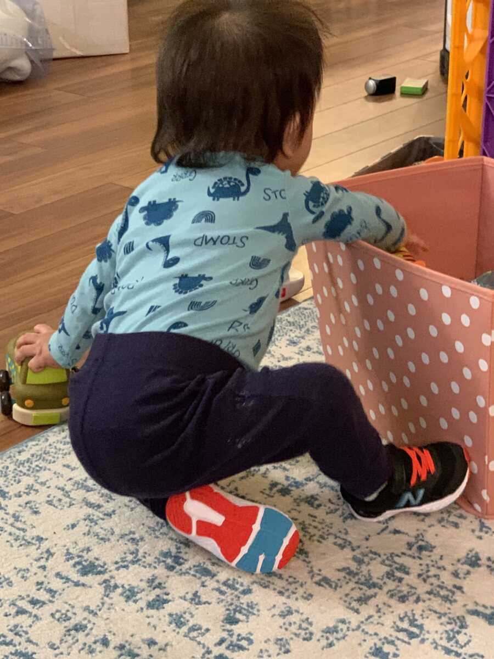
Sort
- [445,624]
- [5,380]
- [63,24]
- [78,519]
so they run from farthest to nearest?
[63,24]
[5,380]
[78,519]
[445,624]

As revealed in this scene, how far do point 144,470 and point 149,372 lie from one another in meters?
0.10

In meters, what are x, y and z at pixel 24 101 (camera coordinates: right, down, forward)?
(-0.62, -0.63, 2.59)

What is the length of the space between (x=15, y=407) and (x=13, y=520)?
0.23m

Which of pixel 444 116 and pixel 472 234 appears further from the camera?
pixel 444 116

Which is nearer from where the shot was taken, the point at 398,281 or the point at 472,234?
the point at 398,281

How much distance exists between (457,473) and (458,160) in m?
0.44

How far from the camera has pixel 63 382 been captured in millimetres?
1255

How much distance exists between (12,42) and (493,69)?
5.39 feet

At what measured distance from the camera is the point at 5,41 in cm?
263

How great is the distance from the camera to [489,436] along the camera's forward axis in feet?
3.25

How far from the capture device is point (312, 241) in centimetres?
105

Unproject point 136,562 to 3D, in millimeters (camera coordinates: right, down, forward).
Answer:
(-118, 248, 996)

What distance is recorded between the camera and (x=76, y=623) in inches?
36.0

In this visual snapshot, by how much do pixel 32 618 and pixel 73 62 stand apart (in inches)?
93.3

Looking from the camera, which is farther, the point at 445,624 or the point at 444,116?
the point at 444,116

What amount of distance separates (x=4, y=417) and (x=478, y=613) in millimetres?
688

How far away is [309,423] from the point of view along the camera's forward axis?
0.94 m

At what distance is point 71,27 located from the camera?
116 inches

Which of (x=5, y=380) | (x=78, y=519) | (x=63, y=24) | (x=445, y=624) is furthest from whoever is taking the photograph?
(x=63, y=24)

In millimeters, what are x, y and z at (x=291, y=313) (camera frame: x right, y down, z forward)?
(71, -25, 1481)

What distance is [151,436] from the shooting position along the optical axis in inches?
36.5

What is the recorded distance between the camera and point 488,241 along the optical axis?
132cm
